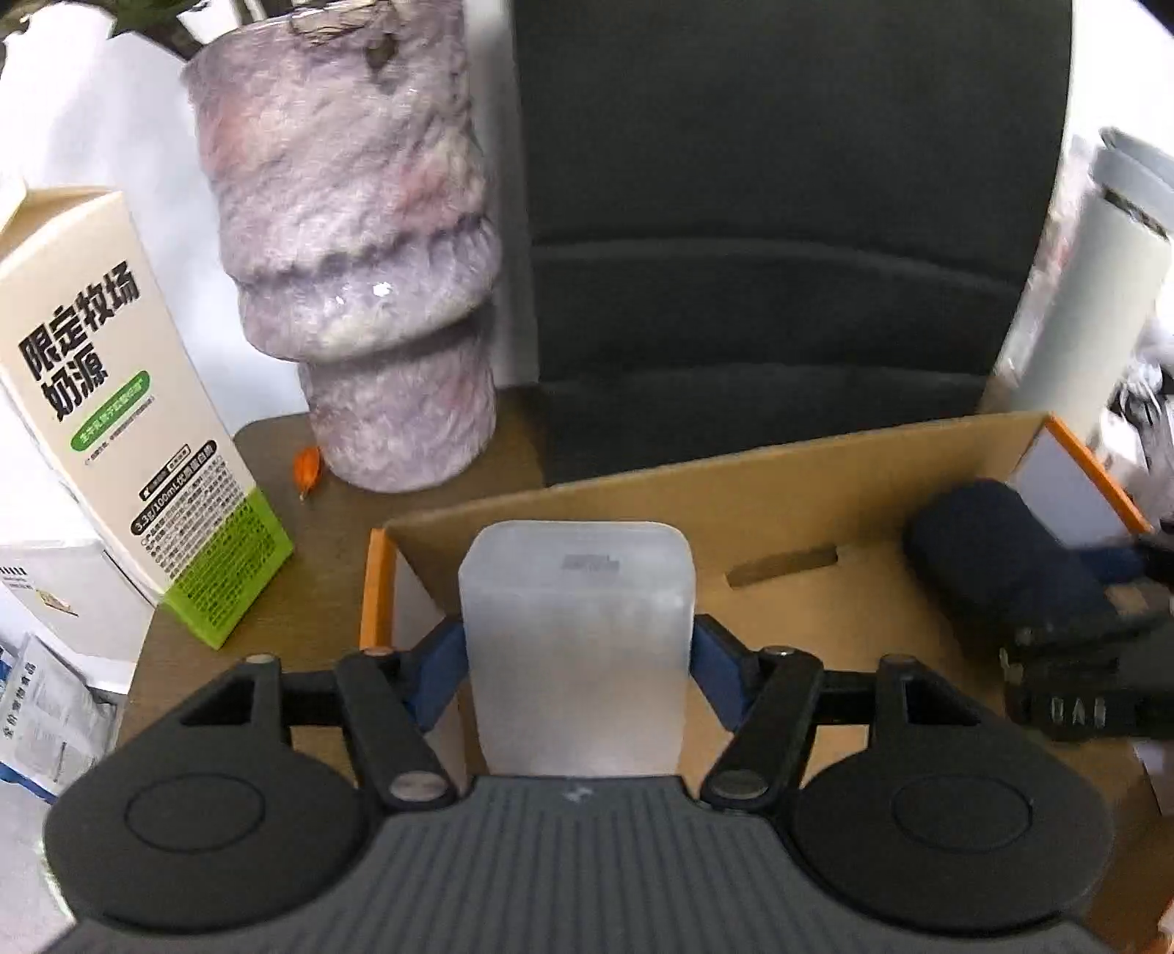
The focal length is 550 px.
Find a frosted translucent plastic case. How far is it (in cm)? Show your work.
Position in the image: (580, 646)
Opposite edges: (466, 647), (689, 650)
Size in pixels = √((689 − 466)² + (650 − 647)²) = 223 px
Physical size ≈ 5.5 cm
Depth = focal length × physical size ÷ size in pixels = 550 × 5.5 ÷ 223 = 13.6 cm
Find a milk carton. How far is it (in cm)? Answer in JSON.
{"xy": [140, 410], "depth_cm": 15.3}
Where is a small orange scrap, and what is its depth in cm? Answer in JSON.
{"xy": [307, 467], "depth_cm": 29.0}
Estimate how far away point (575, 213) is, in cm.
18.9
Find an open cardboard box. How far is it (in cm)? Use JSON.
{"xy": [807, 470], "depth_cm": 20.1}
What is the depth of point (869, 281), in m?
0.21
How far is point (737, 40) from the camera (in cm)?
14.2
